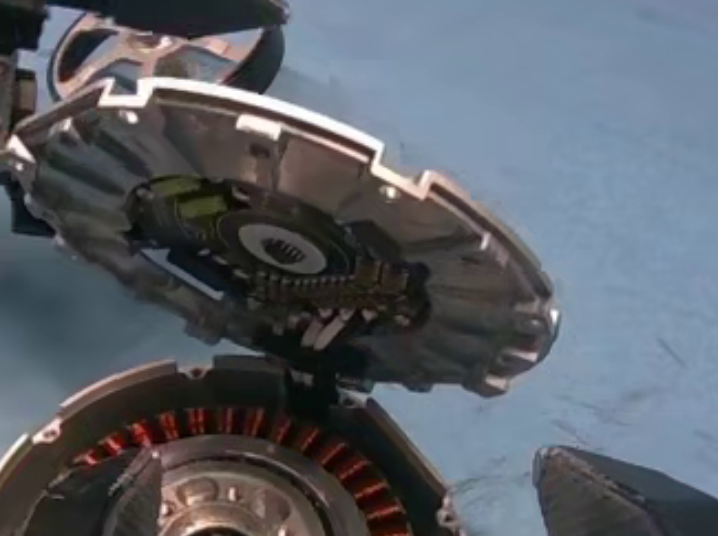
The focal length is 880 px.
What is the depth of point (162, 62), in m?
0.287
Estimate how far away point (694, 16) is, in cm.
37.0
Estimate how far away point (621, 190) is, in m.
0.294
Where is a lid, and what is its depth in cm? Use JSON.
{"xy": [241, 210], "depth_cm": 14.4}
